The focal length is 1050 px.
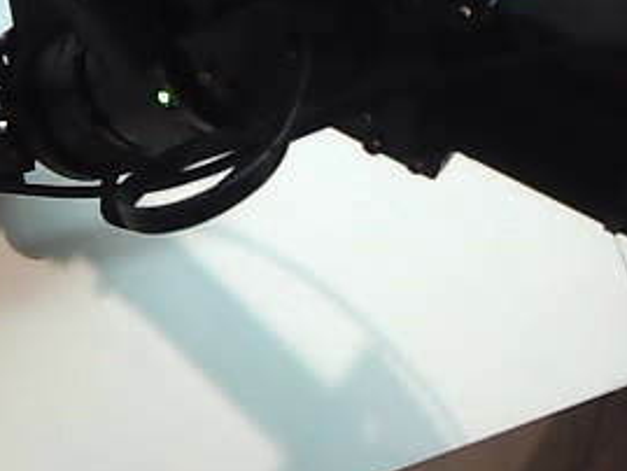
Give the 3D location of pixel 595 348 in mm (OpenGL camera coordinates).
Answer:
(163, -64, -657)

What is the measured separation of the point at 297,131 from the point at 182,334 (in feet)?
0.838

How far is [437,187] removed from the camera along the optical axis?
0.622 m

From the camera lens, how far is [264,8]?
0.255m

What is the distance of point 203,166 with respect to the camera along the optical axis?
31.3 cm

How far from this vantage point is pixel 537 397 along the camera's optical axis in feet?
2.037

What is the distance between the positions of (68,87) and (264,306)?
0.217m

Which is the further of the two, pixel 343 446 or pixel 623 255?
pixel 623 255

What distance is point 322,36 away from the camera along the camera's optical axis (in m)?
0.252

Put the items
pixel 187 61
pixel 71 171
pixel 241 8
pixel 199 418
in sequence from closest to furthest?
pixel 241 8, pixel 187 61, pixel 71 171, pixel 199 418

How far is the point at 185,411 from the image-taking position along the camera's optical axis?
0.495 m

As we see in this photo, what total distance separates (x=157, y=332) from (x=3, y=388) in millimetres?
79

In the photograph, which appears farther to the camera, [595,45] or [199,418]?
[199,418]

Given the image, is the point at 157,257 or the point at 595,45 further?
the point at 157,257

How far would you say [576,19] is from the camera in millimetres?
237

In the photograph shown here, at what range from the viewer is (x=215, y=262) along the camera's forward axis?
52.6cm

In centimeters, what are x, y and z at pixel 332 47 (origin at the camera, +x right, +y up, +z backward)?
(0.5, 4.5, -25.3)

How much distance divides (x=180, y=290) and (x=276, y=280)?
56mm

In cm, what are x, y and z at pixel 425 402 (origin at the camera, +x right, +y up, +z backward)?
(5.7, -8.5, -57.6)

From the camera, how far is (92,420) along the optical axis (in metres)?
0.468

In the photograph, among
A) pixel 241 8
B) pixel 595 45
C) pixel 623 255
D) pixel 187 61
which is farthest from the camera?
pixel 623 255

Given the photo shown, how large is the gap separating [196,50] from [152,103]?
34 millimetres

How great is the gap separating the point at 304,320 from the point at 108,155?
8.45 inches
